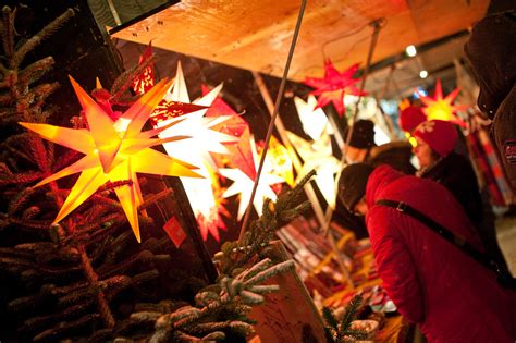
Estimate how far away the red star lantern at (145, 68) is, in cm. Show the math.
Edge pixels: (151, 43), (135, 94)
True span: about 35.6 cm
Span in the image = sqrt((151 - 135)^2 + (94 - 43)^2) = 53 px
Focal length: about 420 px
Depth = focal length * true span / span in the image = 420 * 35.6 / 53 = 282.1 cm
